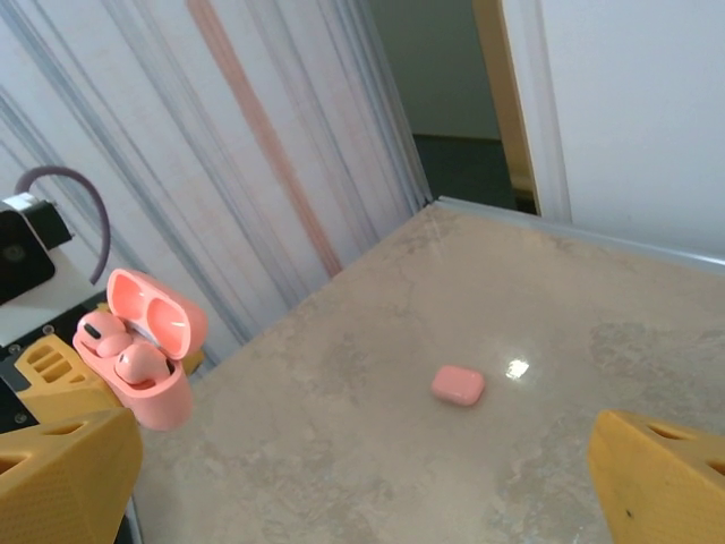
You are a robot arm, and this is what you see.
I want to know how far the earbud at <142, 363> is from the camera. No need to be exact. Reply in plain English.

About 159 millimeters from the camera.

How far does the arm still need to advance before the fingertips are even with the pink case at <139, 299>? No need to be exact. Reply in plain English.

It's 88 millimeters.

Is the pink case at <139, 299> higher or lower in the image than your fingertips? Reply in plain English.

In the image, the pink case at <139, 299> appears higher than the fingertips.

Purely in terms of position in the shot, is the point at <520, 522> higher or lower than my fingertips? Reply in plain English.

In the shot, the point at <520, 522> appears lower than the fingertips.

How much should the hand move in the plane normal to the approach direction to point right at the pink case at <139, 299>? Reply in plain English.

It's 92 millimeters left and 21 millimeters down.

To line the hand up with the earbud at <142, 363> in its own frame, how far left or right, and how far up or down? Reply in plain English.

It's 79 millimeters left and 29 millimeters down in the gripper's frame.

